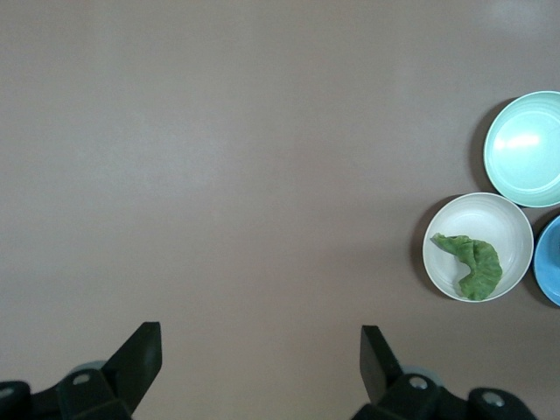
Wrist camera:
Q: Range to the lettuce located at (471,265)?
A: roughly 599 mm
Q: what depth is pixel (336,327) at
A: roughly 639 mm
Q: please estimate depth for pixel (195,331)
A: roughly 638 mm
Q: Estimate the distance from the camera to pixel (519,263).
A: roughly 609 mm
